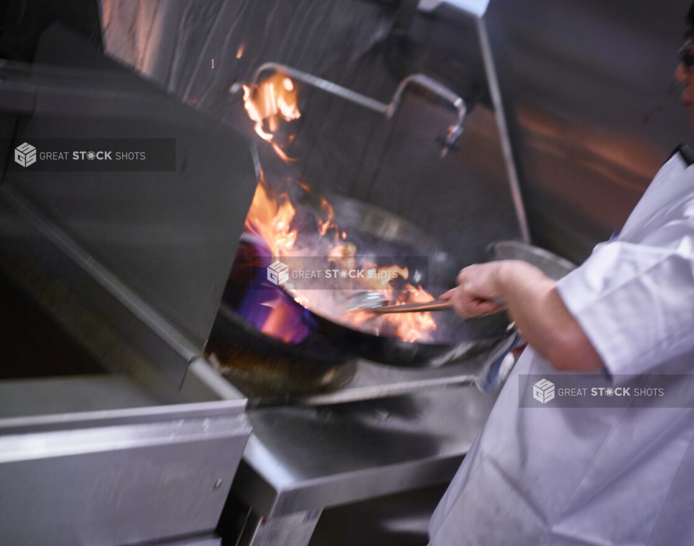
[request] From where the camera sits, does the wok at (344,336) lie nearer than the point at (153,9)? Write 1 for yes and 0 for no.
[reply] 1
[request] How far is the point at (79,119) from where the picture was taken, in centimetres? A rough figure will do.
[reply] 142 centimetres
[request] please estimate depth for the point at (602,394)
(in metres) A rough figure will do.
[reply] 1.27 metres
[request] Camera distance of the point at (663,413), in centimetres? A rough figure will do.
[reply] 123 centimetres
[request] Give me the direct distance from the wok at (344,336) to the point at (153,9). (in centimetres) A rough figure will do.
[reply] 69 centimetres
